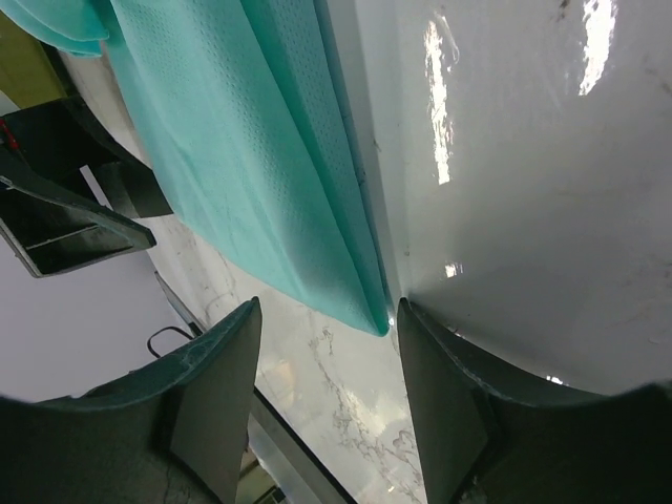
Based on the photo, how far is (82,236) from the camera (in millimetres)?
270

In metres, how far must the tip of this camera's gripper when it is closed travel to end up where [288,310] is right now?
0.12

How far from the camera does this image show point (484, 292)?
0.11 metres

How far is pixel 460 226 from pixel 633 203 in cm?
4.2

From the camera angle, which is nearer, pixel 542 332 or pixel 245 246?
pixel 542 332

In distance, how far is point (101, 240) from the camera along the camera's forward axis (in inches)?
10.65

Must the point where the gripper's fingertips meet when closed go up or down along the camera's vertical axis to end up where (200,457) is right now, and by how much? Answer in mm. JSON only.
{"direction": "down", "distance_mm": 20}

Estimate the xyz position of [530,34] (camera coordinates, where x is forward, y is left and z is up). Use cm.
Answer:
(7.3, -3.5, 3.9)

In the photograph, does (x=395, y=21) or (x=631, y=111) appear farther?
(x=395, y=21)

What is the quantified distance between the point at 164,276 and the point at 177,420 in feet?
2.49

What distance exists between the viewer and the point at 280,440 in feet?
1.83

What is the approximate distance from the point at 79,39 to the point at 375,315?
18.0 cm

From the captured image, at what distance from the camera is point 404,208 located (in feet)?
0.41

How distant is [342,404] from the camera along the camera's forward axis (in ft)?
0.89

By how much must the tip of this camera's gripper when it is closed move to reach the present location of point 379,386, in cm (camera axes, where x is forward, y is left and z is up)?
(5.8, -2.5, -4.7)

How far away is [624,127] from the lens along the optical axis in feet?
0.22

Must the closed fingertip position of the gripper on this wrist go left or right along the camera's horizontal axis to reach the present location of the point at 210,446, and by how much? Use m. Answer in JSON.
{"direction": "left", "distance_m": 0.025}

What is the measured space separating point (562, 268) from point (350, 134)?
71 mm

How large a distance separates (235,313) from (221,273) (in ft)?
0.81

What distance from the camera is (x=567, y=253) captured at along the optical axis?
8.8 cm

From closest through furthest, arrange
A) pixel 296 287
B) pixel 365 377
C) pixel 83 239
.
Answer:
pixel 296 287, pixel 365 377, pixel 83 239

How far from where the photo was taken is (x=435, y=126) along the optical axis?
10.0 centimetres

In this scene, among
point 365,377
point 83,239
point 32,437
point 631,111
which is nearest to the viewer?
point 32,437

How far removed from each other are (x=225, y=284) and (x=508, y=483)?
0.34 metres

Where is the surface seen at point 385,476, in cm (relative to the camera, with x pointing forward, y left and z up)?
(27.4, -3.5, -15.0)

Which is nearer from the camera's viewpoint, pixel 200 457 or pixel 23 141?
pixel 200 457

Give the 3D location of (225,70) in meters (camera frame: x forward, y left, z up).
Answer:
(0.109, 0.029, 0.049)
